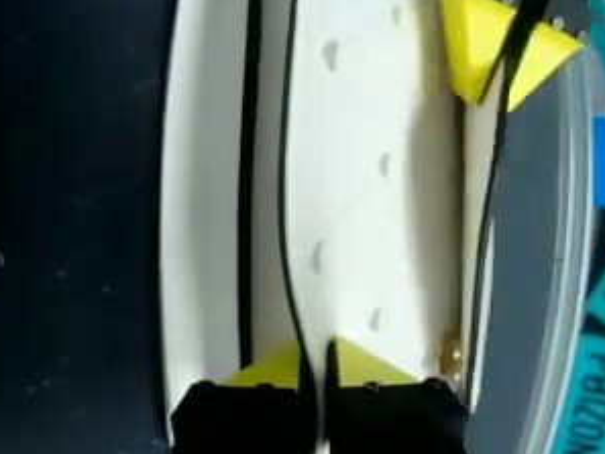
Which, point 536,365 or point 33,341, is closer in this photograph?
point 33,341

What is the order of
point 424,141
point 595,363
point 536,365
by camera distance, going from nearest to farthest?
point 424,141, point 536,365, point 595,363

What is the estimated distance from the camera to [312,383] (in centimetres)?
9.8

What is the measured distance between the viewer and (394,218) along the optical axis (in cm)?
13.3

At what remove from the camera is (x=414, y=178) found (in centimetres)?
14.0

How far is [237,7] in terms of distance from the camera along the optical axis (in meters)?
0.13

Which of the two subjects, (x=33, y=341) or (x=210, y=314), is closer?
(x=33, y=341)

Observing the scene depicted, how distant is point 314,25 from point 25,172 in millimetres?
84

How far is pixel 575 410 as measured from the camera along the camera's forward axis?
0.78 metres

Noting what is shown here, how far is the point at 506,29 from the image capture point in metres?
0.12

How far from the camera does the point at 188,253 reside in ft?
0.43

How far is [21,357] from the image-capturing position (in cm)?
9.6

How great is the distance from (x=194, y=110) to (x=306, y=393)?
8.7 cm

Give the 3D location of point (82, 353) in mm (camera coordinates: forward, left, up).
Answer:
(110, 63, -38)

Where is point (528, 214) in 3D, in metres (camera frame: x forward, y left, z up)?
(0.374, -0.216, 0.007)

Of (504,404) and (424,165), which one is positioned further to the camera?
(504,404)

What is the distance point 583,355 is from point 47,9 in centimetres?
102.1

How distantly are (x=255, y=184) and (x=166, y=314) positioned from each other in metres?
0.05

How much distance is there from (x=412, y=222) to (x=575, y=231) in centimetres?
80.0

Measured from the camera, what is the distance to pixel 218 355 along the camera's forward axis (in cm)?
13.9

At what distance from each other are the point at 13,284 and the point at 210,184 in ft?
0.22

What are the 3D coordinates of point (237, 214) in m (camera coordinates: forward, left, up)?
(0.141, 0.021, 0.004)

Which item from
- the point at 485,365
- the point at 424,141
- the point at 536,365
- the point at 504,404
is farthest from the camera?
the point at 536,365
